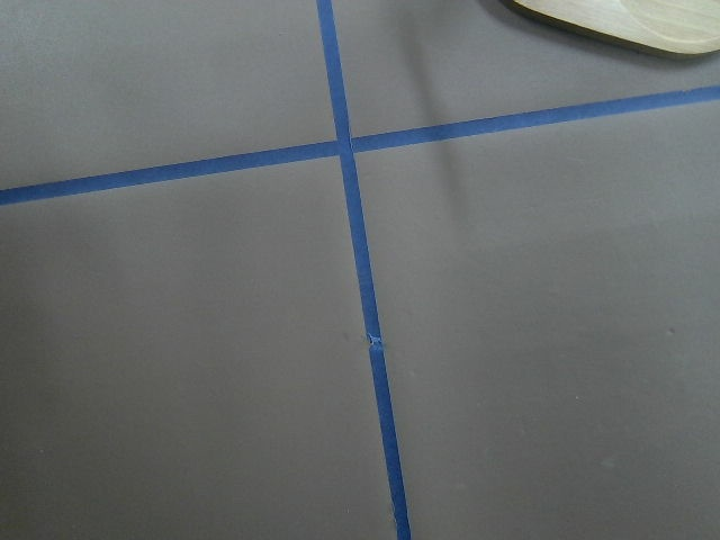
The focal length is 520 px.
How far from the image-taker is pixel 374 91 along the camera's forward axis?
34.7cm

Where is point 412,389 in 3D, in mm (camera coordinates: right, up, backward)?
(35, -80, -359)

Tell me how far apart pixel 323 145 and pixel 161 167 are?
0.354 feet

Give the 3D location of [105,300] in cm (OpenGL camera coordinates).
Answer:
(-17.1, -1.9, -35.0)

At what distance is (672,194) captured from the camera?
14.03 inches

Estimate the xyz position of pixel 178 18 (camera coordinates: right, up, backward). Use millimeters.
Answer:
(-119, 166, -341)

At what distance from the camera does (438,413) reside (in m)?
0.36

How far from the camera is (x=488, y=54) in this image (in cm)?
34.8

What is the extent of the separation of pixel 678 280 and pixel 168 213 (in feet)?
1.15

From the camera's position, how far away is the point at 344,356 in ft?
1.17

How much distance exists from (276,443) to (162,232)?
16.2 centimetres

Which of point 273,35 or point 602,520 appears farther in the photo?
point 602,520

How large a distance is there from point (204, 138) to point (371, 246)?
13.2 centimetres

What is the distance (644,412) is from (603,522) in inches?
3.27

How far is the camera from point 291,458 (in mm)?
359

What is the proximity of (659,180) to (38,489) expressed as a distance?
1.550ft

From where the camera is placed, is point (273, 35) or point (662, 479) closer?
point (273, 35)

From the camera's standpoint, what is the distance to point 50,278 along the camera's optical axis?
34.8 cm

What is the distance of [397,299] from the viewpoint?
35.5cm

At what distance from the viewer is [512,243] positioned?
0.35 m
